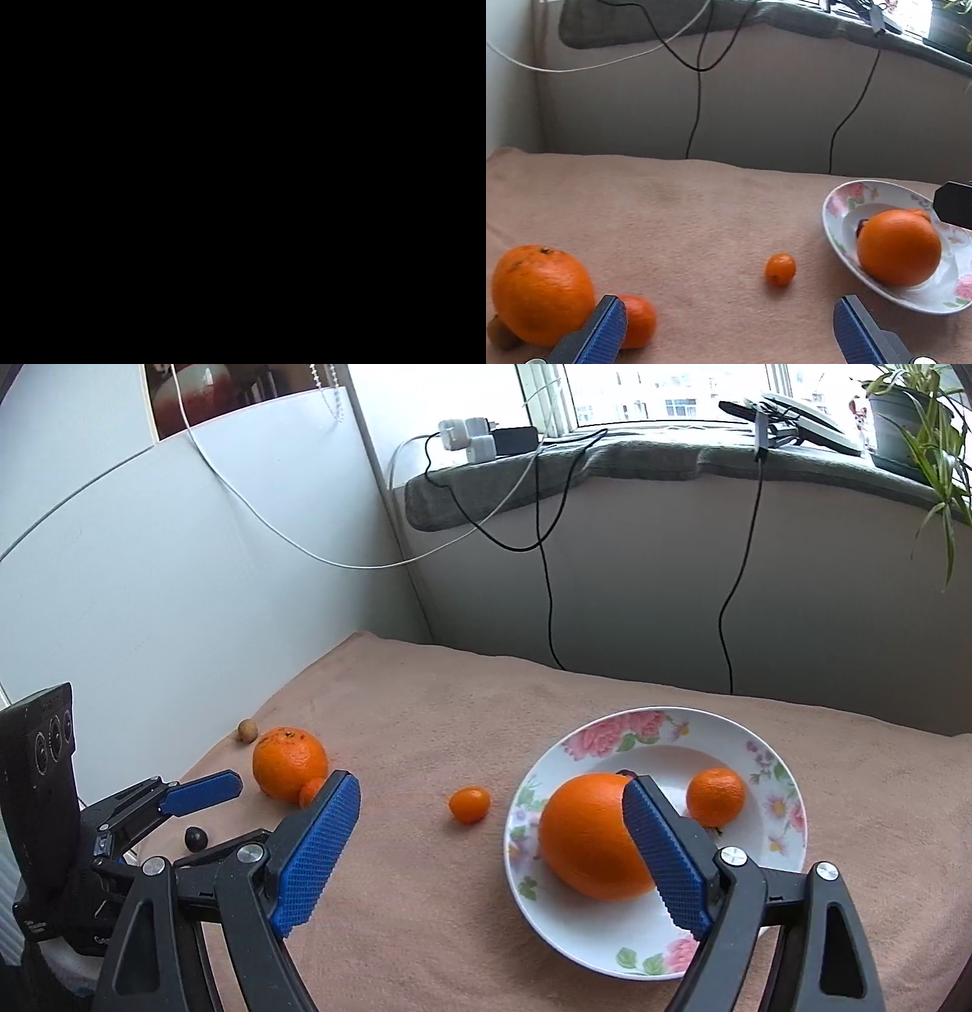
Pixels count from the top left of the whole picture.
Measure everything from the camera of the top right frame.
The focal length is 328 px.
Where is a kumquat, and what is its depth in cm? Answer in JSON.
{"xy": [781, 269], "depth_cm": 25.2}
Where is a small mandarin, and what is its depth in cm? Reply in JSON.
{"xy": [638, 321], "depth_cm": 18.9}
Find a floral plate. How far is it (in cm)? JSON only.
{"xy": [958, 300], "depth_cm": 22.7}
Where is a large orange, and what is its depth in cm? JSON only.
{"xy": [542, 293], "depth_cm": 16.4}
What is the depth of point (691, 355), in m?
0.20
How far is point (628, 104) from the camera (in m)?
0.48
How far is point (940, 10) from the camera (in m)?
0.47
